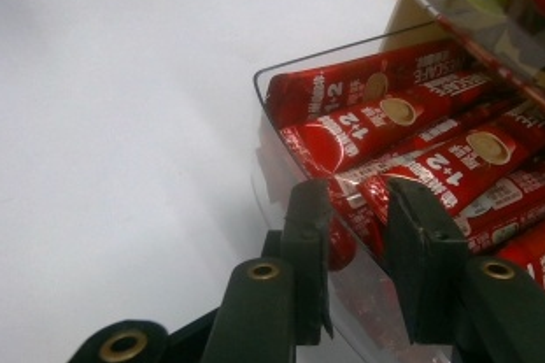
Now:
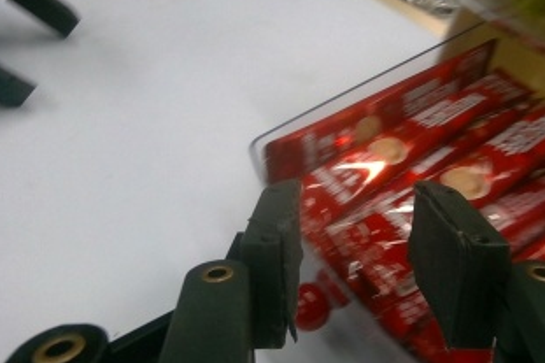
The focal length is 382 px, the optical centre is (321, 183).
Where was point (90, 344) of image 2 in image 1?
on the gripper
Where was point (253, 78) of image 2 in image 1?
[189, 49]
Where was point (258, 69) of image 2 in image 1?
[197, 39]
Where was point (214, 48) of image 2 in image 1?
[150, 10]
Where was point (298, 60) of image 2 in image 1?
[247, 30]
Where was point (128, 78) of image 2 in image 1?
[37, 42]
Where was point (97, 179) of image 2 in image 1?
out of view
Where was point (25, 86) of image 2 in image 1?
out of view
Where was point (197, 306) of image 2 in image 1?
on the gripper
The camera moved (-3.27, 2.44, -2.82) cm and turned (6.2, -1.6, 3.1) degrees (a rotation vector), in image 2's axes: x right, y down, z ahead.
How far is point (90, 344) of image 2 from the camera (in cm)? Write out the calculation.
Match in image 1: it moves with the camera, so can't triangulate
Estimated depth ≈ 5.5 cm
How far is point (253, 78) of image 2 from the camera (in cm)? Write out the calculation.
Match in image 1: (189, 49)
Lens distortion: small
With the camera's turn undone = (189, 49) rotated by (-6.2, 1.6, -3.1) degrees = (199, 102)
Disparity in x = 199 - 253 = -54 px
Pixels from centre = 199 - 321 = -122 px
Depth = (focal length × move right - pixels from centre × move ahead) / disparity = (382 × (-3.27) - (-122) × (-2.82)) / (-54) = (-1249.14 - 344.04) / (-54) = -1593.18 / (-54) = 29.5 cm
